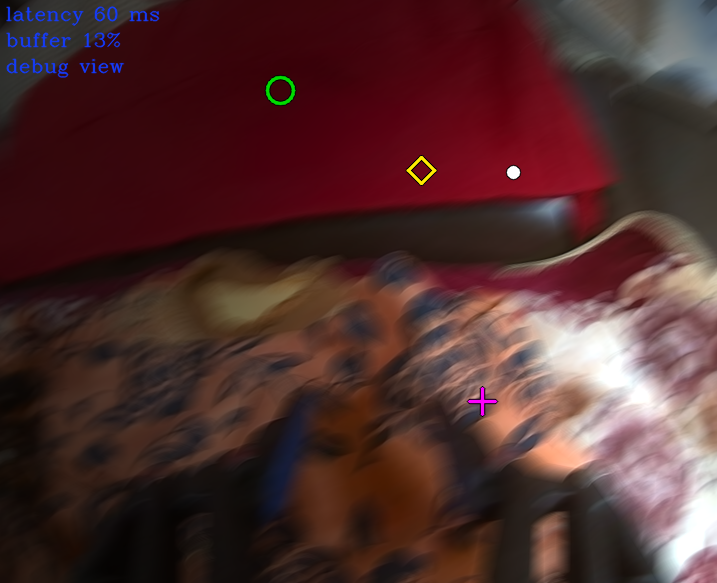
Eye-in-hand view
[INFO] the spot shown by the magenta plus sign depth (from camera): 136 millimeters.
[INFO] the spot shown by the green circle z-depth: 326 millimeters.
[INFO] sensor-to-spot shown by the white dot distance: 348 millimeters.
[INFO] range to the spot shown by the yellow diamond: 342 millimeters.
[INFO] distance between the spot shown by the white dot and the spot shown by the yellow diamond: 129 millimeters.
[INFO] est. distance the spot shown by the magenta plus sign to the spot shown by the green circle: 401 millimeters.
